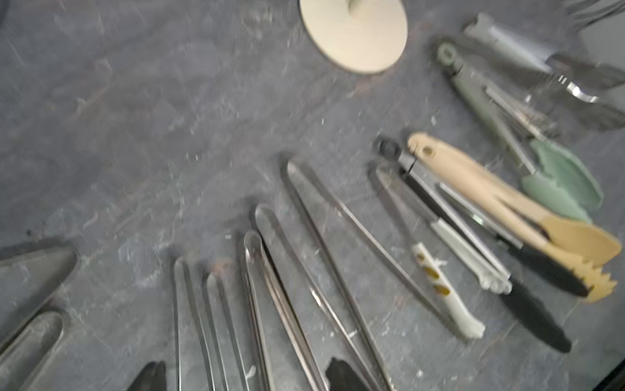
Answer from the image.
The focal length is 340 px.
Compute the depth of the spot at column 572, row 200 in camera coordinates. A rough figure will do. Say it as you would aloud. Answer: Forty-four centimetres
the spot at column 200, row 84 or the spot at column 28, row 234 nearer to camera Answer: The spot at column 28, row 234
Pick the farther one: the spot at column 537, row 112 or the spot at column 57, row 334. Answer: The spot at column 537, row 112
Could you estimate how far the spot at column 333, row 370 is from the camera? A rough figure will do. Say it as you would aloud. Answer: Ten centimetres
